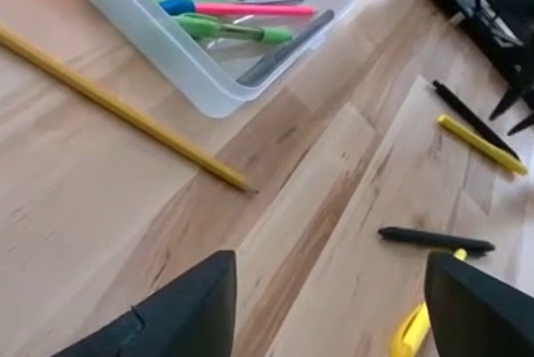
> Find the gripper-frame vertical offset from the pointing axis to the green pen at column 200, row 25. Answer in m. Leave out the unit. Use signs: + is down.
-0.052
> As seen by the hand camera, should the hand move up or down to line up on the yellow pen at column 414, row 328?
down
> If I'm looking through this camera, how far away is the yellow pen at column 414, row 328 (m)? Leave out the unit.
0.306
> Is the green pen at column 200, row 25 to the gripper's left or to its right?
left
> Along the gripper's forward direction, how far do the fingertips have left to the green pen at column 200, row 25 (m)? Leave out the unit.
0.212
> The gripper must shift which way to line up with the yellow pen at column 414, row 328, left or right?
right
